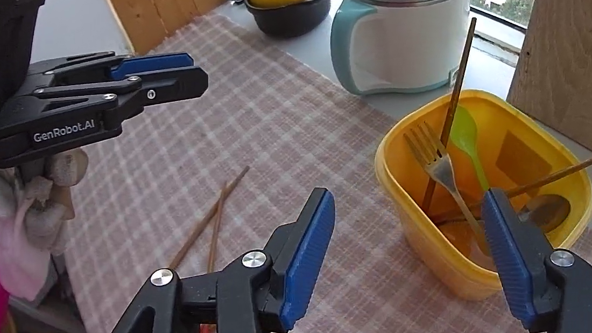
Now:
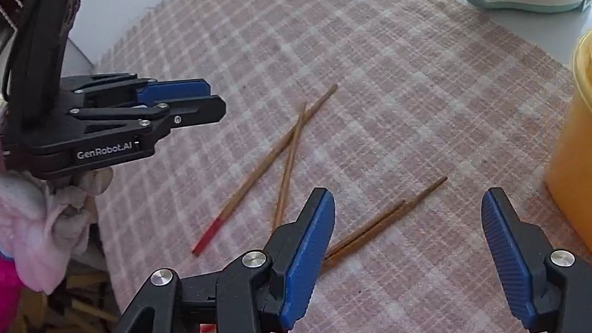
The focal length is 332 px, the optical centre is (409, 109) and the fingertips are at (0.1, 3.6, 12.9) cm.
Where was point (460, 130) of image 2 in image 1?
[339, 197]
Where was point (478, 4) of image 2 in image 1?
[356, 93]
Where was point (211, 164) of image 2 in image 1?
[159, 229]
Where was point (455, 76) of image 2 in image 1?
[336, 155]
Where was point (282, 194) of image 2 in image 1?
[212, 251]
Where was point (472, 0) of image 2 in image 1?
[350, 90]
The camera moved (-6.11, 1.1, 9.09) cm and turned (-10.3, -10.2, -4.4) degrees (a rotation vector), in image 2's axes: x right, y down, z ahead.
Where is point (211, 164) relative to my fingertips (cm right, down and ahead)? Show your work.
Same point in image 1: (159, 229)
Lens distortion: too large to triangulate
Estimated depth ≈ 29.3 cm
Right of the camera ≈ -20.2 cm
Down from the camera ≈ 5.7 cm
Offset = (right, down, depth) - fingertips = (-20.2, 5.7, 29.3) - (0.1, 3.6, 12.9) = (-20.3, 2.1, 16.4) cm
If I closed now, would that point be between the fingertips? no
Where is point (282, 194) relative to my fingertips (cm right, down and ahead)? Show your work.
Same point in image 1: (212, 251)
Lens distortion: too large to triangulate
Estimated depth ≈ 26.3 cm
Right of the camera ≈ -10.8 cm
Down from the camera ≈ 7.3 cm
Offset = (right, down, depth) - fingertips = (-10.8, 7.3, 26.3) - (0.1, 3.6, 12.9) = (-10.9, 3.7, 13.4) cm
If I closed now, would that point be between the fingertips? no
